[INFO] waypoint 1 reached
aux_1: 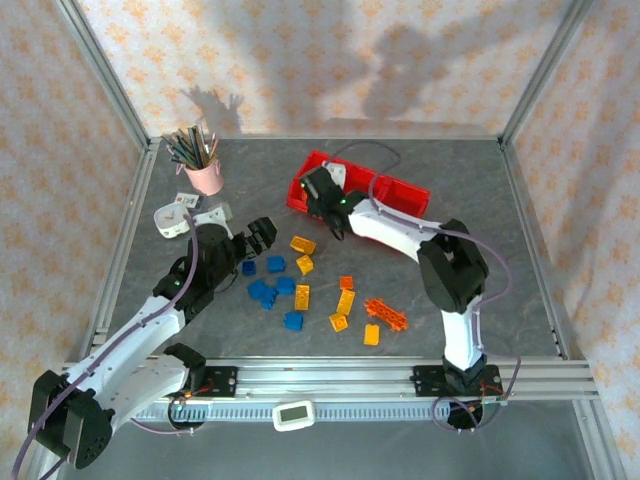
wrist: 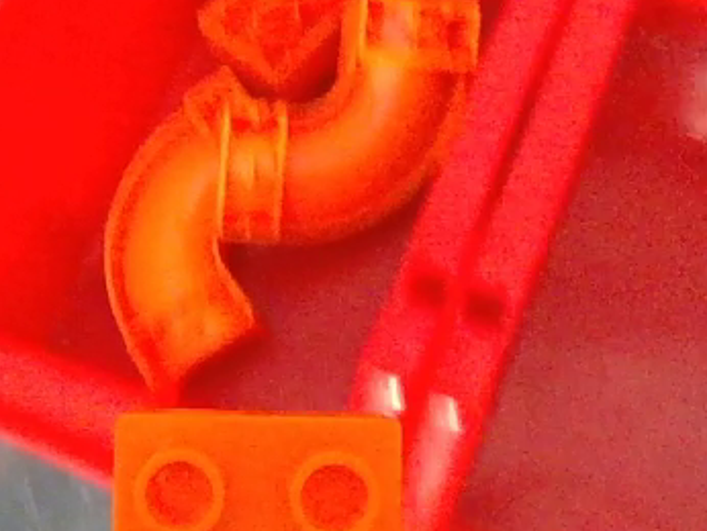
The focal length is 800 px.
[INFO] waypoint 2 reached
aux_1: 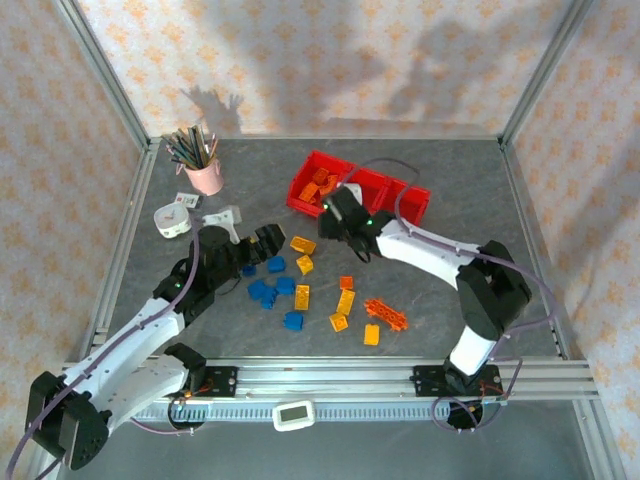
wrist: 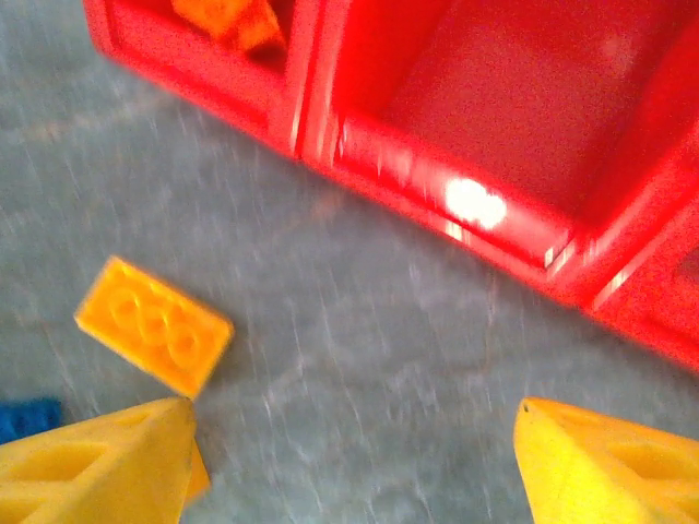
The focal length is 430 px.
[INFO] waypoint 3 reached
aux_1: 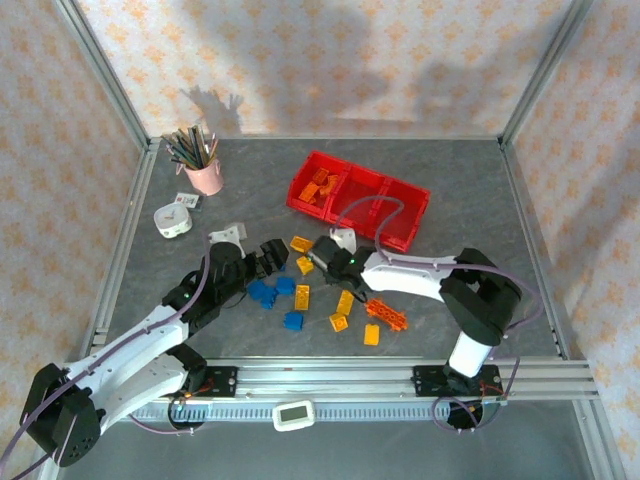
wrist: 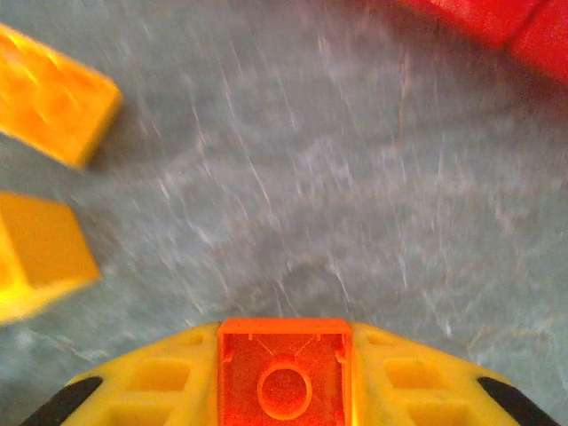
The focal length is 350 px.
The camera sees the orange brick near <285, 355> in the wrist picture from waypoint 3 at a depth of 8 cm.
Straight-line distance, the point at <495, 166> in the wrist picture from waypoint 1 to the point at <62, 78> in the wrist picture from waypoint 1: 11 cm.
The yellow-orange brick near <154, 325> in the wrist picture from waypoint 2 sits 18 cm from the camera.
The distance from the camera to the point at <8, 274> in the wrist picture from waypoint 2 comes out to 22 cm.
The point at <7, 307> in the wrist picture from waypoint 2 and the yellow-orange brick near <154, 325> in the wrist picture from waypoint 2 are 10 cm apart.
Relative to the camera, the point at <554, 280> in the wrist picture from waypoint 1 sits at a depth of 21 cm.
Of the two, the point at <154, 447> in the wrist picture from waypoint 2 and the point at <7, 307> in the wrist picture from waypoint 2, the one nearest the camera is the point at <154, 447> in the wrist picture from waypoint 2.
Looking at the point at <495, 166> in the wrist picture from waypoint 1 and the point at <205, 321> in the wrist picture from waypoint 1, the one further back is the point at <205, 321> in the wrist picture from waypoint 1.
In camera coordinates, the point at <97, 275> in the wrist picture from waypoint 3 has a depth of 13 cm.
